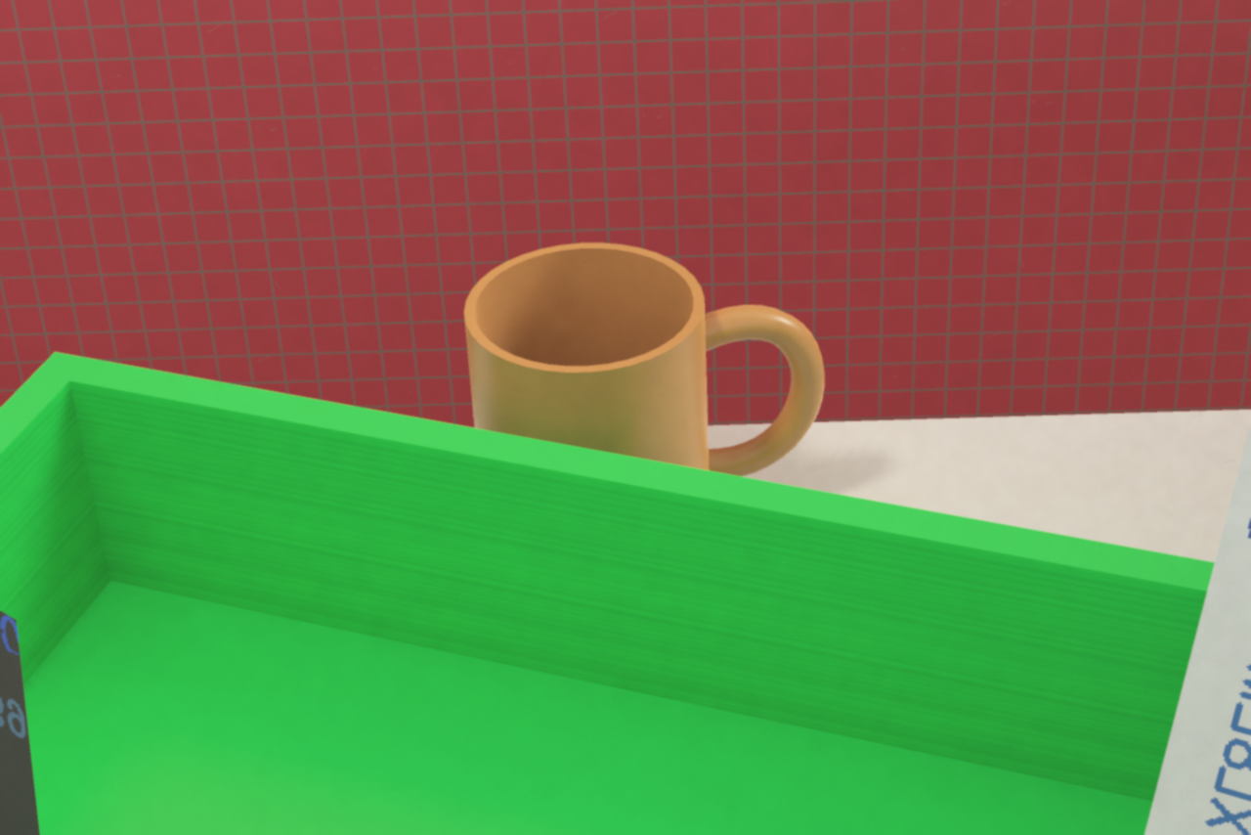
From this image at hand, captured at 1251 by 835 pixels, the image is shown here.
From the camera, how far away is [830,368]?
3.485ft

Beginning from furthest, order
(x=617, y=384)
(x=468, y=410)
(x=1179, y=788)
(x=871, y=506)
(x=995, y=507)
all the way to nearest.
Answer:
(x=468, y=410)
(x=995, y=507)
(x=617, y=384)
(x=871, y=506)
(x=1179, y=788)

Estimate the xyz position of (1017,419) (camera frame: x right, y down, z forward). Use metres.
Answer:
(0.125, 0.001, 0.795)

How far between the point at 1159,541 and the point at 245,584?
0.27 m

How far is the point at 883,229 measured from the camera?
102.3cm

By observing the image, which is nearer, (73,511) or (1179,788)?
(1179,788)

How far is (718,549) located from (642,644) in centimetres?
4.4

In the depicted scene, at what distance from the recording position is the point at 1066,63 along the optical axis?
0.98m

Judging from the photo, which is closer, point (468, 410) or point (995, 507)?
point (995, 507)

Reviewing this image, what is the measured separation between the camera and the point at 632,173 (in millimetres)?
1008

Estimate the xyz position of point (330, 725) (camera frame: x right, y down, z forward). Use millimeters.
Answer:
(-81, 85, 685)

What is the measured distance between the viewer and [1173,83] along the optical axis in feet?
3.23

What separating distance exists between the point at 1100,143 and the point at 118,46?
392mm

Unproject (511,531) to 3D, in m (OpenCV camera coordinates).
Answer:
(-0.031, 0.031, 0.674)

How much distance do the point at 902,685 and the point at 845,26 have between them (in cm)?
38.6

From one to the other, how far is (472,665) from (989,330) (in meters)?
0.41

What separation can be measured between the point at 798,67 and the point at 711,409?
6.56 inches

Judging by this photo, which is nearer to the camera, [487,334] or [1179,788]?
[1179,788]

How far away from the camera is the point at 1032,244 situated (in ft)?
3.37

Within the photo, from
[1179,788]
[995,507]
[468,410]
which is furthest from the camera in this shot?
[468,410]

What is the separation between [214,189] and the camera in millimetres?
1014

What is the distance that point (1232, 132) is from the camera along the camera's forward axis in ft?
3.27

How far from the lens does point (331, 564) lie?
705 mm
